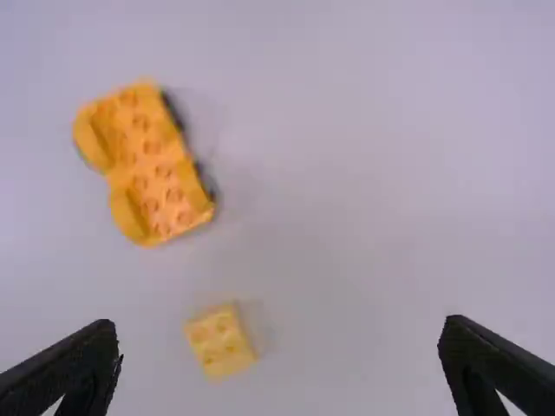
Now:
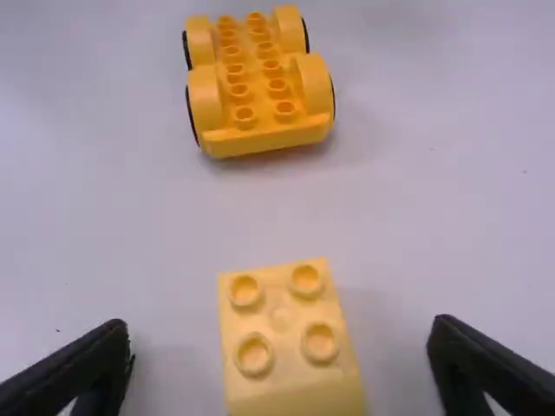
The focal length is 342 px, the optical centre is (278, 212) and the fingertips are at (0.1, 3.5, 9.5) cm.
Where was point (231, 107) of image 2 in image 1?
[146, 220]
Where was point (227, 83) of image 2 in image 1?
[135, 199]
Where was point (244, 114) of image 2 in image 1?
[156, 224]
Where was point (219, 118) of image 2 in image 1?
[141, 233]
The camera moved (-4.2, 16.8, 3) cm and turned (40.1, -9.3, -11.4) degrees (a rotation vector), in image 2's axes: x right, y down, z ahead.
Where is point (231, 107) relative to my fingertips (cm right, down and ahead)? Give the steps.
Match in image 1: (146, 220)
Lens distortion: small
Without the rotation = (146, 220) rotated by (-40.1, 9.3, 11.4) degrees = (154, 470)
Shift in y = 470 - 107 = 363 px
Pixels from centre = 470 - 212 = 258 px
Depth = (focal length * move down - pixels from centre * move ahead) / shift = (342 * 16.8 - 258 * 3) / 363 = (5745.6 - 774) / 363 = 4971.6 / 363 = 13.7 cm
Right of the camera = (x - centre x) * depth / focal length = (231 - 278) * 13.7 / 342 = -1.9 cm
Down from the camera = (y - centre y) * depth / focal length = (107 - 212) * 13.7 / 342 = -4.2 cm
Offset = (right, down, depth) - fingertips = (-1.9, -4.2, 13.7) - (0.1, 3.5, 9.5) = (-2.0, -7.7, 4.2) cm
Would the fingertips close on that exact spot? no
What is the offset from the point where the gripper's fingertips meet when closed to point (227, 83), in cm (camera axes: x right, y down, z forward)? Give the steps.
Match in image 1: (135, 199)
Lens distortion: small
Without the rotation = (135, 199) rotated by (-40.1, 9.3, 11.4) degrees = (154, 437)
Shift in y = 437 - 83 = 354 px
Pixels from centre = 437 - 212 = 225 px
Depth = (focal length * move down - pixels from centre * move ahead) / shift = (342 * 16.8 - 225 * 3) / 354 = (5745.6 - 675) / 354 = 5070.6 / 354 = 14.3 cm
Right of the camera = (x - centre x) * depth / focal length = (227 - 278) * 14.3 / 342 = -2.1 cm
Down from the camera = (y - centre y) * depth / focal length = (83 - 212) * 14.3 / 342 = -5.4 cm
Offset = (right, down, depth) - fingertips = (-2.1, -5.4, 14.3) - (0.1, 3.5, 9.5) = (-2.2, -8.9, 4.8) cm
Would the fingertips close on that exact spot? no
